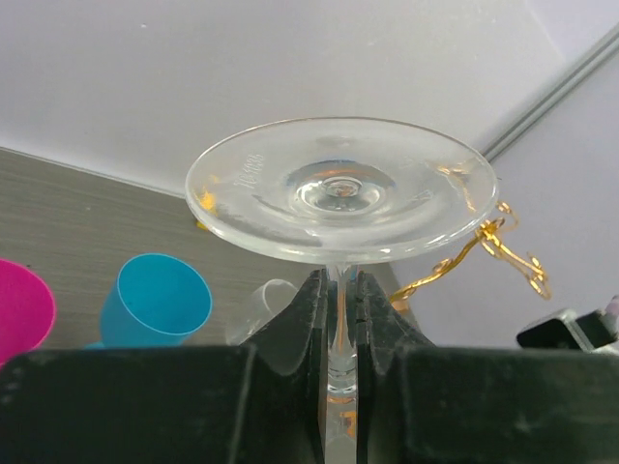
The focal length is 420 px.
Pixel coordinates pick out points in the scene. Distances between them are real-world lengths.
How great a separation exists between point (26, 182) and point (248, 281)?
12.92 inches

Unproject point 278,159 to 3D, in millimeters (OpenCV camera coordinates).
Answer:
(-8, -20, 117)

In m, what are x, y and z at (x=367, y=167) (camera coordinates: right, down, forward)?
(0.016, -0.018, 0.114)

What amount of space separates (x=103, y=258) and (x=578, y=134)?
33.65 inches

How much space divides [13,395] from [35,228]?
0.590m

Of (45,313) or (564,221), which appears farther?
(564,221)

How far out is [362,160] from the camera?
0.115 metres

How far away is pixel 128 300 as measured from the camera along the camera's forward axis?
420 mm

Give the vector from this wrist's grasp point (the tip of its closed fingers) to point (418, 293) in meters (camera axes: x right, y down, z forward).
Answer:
(0.251, 0.128, 0.828)

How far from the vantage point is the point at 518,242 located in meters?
0.821

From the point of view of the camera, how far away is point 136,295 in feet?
1.380

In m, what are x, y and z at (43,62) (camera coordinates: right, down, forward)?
(-0.318, -0.204, 0.529)

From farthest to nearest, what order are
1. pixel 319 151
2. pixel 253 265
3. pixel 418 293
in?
pixel 418 293
pixel 253 265
pixel 319 151

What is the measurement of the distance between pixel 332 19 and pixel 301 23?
4.5 cm

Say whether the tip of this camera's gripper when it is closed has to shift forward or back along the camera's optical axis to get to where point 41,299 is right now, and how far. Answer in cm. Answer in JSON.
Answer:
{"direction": "forward", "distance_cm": 17.2}

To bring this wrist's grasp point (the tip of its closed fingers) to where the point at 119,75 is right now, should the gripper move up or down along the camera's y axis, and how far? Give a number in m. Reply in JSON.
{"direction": "up", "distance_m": 0.223}

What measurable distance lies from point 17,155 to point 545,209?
887 mm

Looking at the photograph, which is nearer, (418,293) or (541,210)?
(541,210)

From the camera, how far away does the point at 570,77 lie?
31.14 inches

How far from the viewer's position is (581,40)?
74.7 cm

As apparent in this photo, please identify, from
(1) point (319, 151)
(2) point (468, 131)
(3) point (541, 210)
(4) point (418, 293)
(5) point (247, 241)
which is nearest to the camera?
(5) point (247, 241)

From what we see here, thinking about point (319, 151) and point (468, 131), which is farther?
point (468, 131)

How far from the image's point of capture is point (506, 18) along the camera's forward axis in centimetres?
66.5

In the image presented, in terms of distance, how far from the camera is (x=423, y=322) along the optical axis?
0.948 metres

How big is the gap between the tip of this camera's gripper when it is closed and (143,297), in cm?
32.9

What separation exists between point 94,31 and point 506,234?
0.786m

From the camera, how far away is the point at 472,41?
2.230ft
